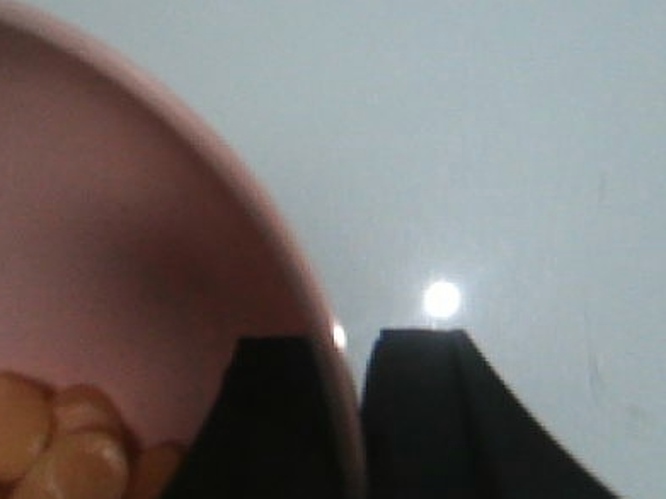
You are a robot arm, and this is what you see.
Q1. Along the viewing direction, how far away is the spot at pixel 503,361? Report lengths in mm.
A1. 363 mm

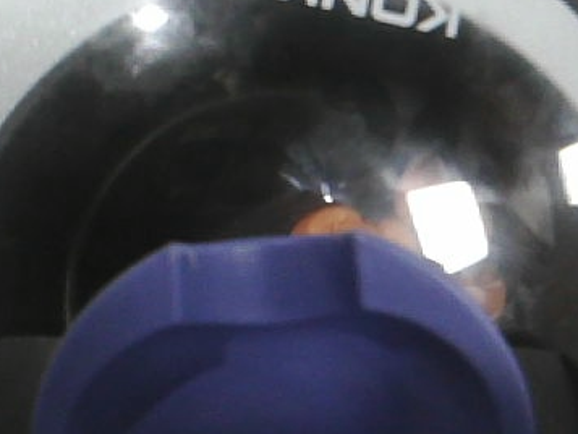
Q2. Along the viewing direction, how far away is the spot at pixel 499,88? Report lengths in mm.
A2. 215 mm

